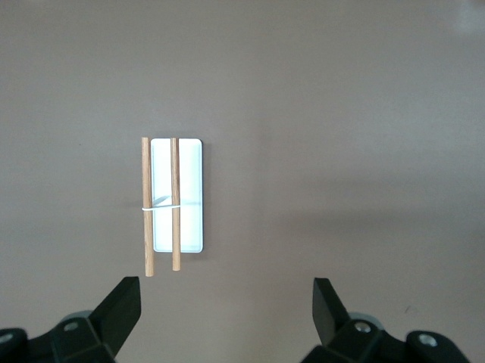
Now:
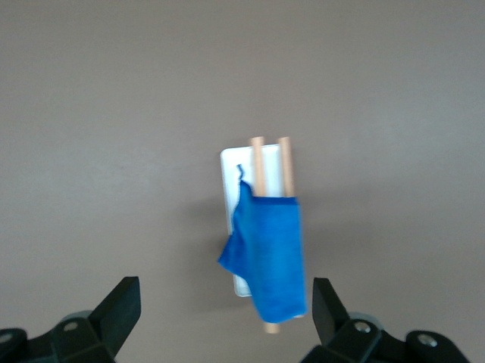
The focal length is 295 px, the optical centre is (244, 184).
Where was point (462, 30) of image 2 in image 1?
[380, 52]
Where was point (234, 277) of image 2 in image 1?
[154, 237]
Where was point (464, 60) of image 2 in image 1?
[378, 80]
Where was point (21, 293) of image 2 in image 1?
[9, 223]
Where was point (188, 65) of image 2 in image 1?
[133, 69]
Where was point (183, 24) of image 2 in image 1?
[132, 36]
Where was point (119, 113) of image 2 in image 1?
[80, 103]
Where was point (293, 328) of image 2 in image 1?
[196, 283]
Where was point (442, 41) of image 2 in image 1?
[359, 60]
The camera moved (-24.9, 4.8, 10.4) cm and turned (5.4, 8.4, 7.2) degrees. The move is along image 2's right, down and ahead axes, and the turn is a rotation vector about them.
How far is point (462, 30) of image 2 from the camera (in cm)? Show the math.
In image 1: (380, 52)
Lens distortion: small
Without the rotation = (380, 52) rotated by (-5.4, -8.4, -7.2) degrees = (313, 78)
Disparity in x = 313 - 462 = -149 px
Pixels from centre = 313 - 244 = 69 px
Depth = (focal length * move right - pixels from centre * move ahead) / disparity = (295 * (-24.9) - 69 * 10.4) / (-149) = (-7345.5 - 717.6) / (-149) = -8063.1 / (-149) = 54.1 cm
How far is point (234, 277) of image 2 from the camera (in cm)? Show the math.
In image 1: (154, 237)
Lens distortion: small
Without the rotation = (154, 237) rotated by (-5.4, -8.4, -7.2) degrees = (111, 285)
Disparity in x = 111 - 234 = -123 px
Pixels from centre = 111 - 244 = -133 px
Depth = (focal length * move right - pixels from centre * move ahead) / disparity = (295 * (-24.9) - (-133) * 10.4) / (-123) = (-7345.5 - (-1383.2)) / (-123) = -5962.3 / (-123) = 48.5 cm
